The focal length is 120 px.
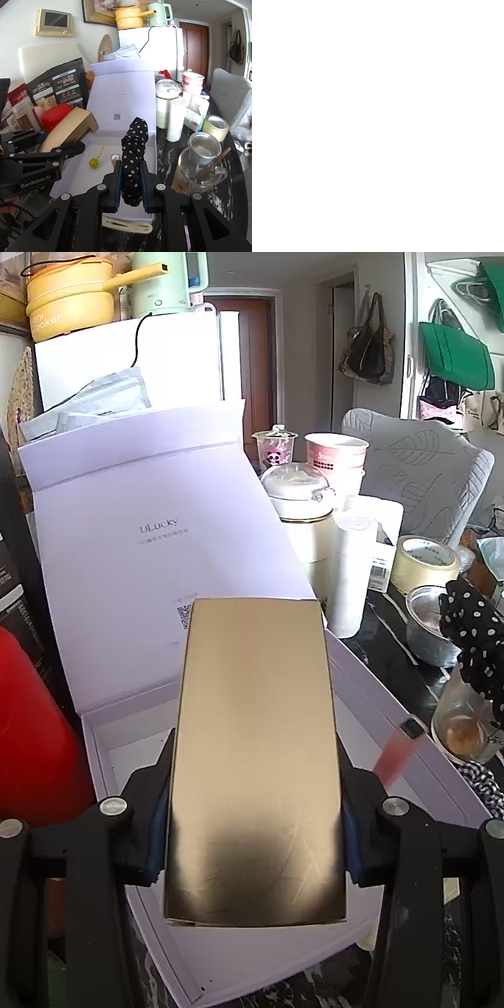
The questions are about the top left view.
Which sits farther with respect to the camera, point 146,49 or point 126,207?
point 146,49

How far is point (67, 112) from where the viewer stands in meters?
0.301

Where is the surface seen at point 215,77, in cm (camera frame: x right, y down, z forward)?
(58.1, -32.9, 57.3)

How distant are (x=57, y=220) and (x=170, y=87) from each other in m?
0.370

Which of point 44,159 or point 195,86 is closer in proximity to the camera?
point 44,159

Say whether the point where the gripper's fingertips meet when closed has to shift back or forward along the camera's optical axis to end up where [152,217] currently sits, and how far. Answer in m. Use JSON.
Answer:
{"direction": "forward", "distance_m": 0.023}

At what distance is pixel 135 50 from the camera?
1.548ft

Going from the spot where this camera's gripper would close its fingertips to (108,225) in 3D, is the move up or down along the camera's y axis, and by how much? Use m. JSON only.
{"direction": "down", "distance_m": 0.143}

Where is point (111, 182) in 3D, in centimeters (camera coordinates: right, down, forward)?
(-1.1, 4.1, 7.9)

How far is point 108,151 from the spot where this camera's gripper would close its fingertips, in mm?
238

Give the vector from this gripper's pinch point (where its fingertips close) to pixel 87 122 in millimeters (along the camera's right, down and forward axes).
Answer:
(-62, -49, 40)

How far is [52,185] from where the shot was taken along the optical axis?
26.9cm

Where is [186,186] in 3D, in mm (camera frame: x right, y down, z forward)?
(97, 97, 157)

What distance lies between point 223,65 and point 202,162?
3.137m

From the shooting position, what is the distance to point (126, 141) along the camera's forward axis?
0.412 ft

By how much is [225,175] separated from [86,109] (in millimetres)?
426

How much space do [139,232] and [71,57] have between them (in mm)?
712

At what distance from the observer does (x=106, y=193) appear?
0.070 meters

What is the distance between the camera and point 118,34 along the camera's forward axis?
91.1cm

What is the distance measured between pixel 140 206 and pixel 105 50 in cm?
71.3

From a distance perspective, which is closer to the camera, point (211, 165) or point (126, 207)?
point (211, 165)

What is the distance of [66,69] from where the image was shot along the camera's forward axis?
33.0 centimetres

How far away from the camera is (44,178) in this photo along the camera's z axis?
85 mm

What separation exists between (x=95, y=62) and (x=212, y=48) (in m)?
3.335

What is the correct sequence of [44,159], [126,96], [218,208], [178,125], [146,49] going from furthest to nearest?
[146,49] → [126,96] → [178,125] → [218,208] → [44,159]

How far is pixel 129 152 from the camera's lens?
0.117 metres

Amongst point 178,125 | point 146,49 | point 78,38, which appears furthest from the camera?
point 146,49
